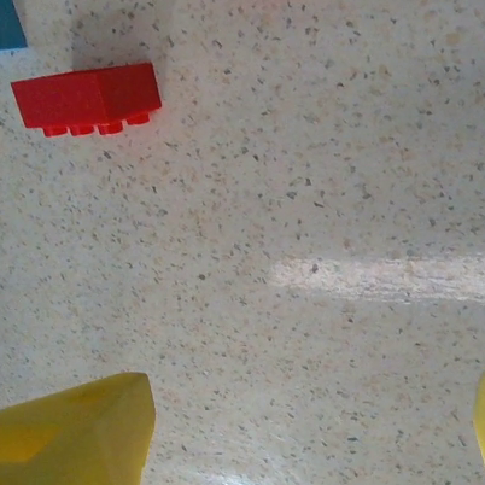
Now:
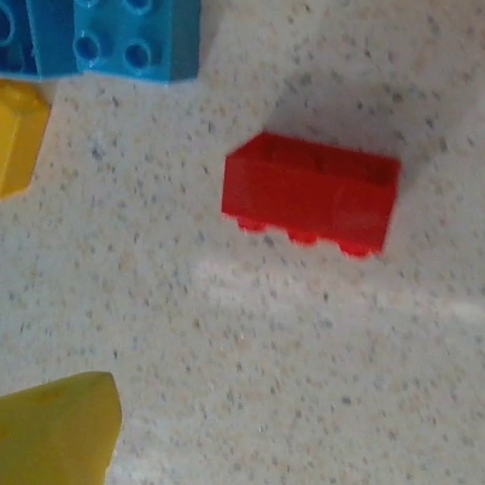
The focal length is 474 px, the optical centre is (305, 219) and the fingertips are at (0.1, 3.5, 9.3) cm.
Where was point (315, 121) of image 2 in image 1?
[96, 53]
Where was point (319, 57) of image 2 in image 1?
[79, 4]
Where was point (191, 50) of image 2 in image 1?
[12, 27]
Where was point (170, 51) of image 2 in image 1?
out of view
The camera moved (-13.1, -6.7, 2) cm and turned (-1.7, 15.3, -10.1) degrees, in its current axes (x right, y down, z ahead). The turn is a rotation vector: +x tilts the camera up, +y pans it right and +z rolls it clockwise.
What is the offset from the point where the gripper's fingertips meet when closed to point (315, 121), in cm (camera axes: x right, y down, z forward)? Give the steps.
In image 1: (96, 53)
Lens distortion: small
Corrected for the turn = (96, 53) rotated by (1.7, -15.3, 10.1) degrees = (-41, -46)
Parallax in x = -41 − 315 = -356 px
Pixels from centre = -41 − 305 = -346 px
Depth = (focal length × move right − pixels from centre × move ahead) / parallax = (474 × (-13.1) − (-346) × 2) / (-356) = (-6209.4 − (-692)) / (-356) = -5517.4 / (-356) = 15.5 cm
Right of the camera = (x − centre x) × depth / focal length = (315 − 305) × 15.5 / 474 = 0.3 cm
Down from the camera = (y − centre y) × depth / focal length = (121 − 219) × 15.5 / 474 = -3.2 cm
From the fingertips = (right, down, depth) − fingertips = (0.3, -3.2, 15.5) − (0.1, 3.5, 9.3) = (0.2, -6.7, 6.2) cm
Between the fingers? no
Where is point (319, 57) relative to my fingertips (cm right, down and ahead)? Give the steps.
In image 1: (79, 4)
Lens distortion: small
Corrected for the turn = (79, 4) rotated by (1.7, -15.3, 10.1) degrees = (-54, -110)
Parallax in x = -54 − 319 = -373 px
Pixels from centre = -54 − 305 = -359 px
Depth = (focal length × move right − pixels from centre × move ahead) / parallax = (474 × (-13.1) − (-359) × 2) / (-373) = (-6209.4 − (-718)) / (-373) = -5491.4 / (-373) = 14.7 cm
Right of the camera = (x − centre x) × depth / focal length = (319 − 305) × 14.7 / 474 = 0.4 cm
Down from the camera = (y − centre y) × depth / focal length = (57 − 219) × 14.7 / 474 = -5.0 cm
From the fingertips = (right, down, depth) − fingertips = (0.4, -5.0, 14.7) − (0.1, 3.5, 9.3) = (0.3, -8.5, 5.4) cm
Between the fingers? no
